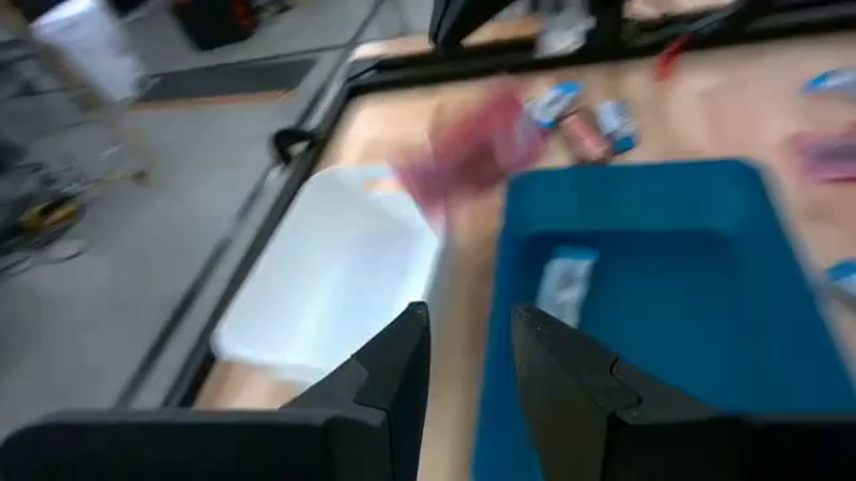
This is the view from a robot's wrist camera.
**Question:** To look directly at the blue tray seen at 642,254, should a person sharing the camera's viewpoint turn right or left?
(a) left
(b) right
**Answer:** (b)

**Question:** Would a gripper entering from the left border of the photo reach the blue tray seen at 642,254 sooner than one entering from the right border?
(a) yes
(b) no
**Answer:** (b)

